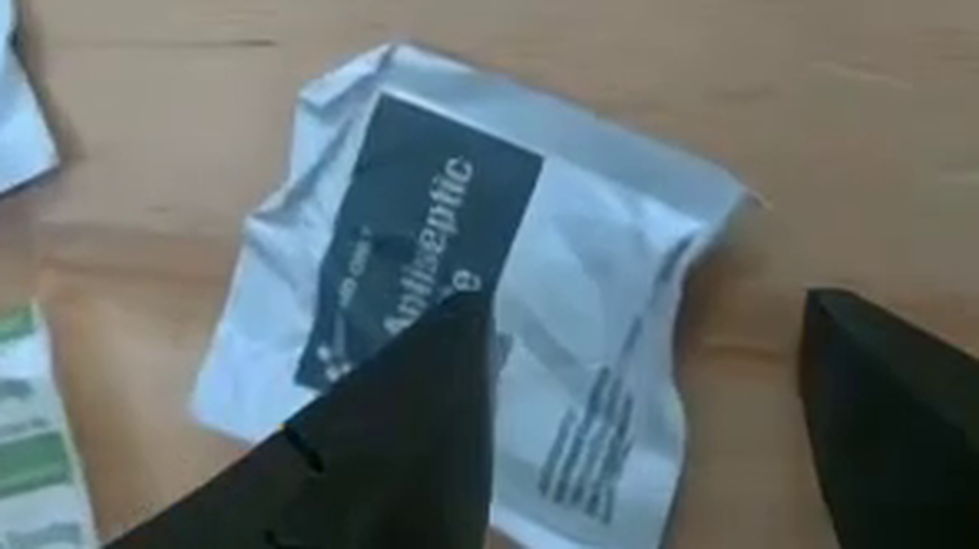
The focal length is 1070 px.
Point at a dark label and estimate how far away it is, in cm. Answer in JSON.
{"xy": [444, 180], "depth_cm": 11.4}
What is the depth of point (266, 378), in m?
0.124
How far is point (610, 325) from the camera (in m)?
0.111
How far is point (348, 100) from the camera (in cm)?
11.7
